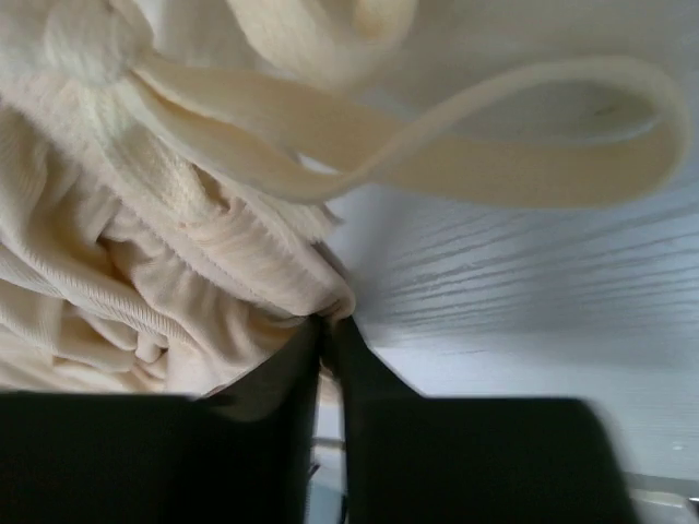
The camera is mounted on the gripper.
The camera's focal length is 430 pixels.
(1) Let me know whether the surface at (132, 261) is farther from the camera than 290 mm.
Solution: No.
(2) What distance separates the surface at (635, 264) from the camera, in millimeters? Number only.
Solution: 89
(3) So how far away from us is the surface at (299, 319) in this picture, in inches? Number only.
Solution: 5.3
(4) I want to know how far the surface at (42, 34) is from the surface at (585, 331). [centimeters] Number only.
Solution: 14.1
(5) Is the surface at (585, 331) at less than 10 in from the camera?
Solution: Yes.
